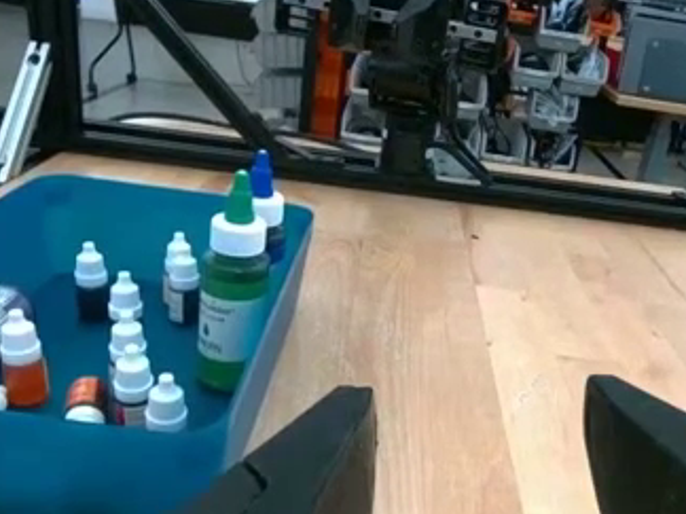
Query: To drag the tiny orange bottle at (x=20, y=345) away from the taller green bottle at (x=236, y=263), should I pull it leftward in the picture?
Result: yes
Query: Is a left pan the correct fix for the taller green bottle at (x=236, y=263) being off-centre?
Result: yes
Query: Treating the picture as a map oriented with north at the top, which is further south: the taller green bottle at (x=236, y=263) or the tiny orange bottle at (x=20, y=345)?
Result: the tiny orange bottle
